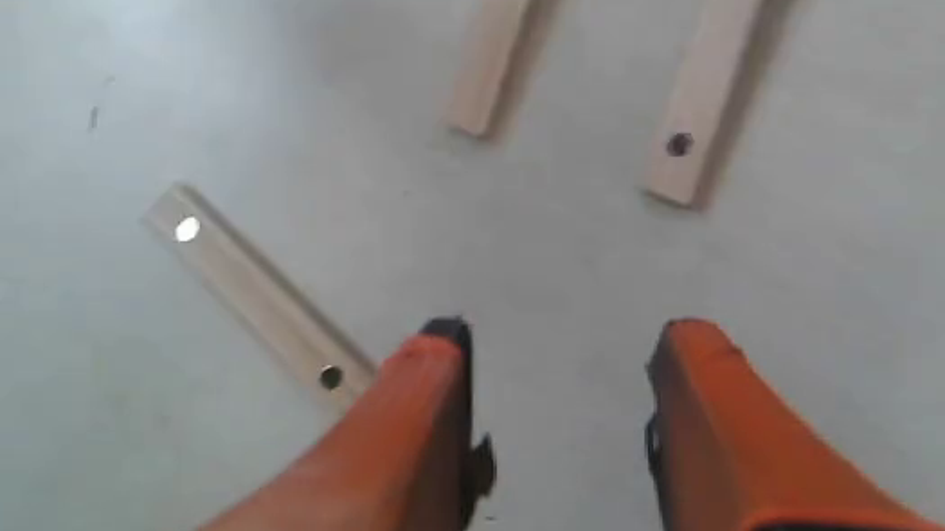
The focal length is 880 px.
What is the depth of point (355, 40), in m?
0.322
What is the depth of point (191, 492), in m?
0.296
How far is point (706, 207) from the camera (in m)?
0.282
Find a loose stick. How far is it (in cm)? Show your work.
Location: (254, 294)
Edge pixels: (238, 317), (281, 273)
Span in pixels = sqrt((281 - 238)^2 + (317 - 273)^2) = 62 px
Real span ≈ 2.0 cm
Distance = focal length * real span / span in pixels = 880 * 2.0 / 62 = 28.4 cm
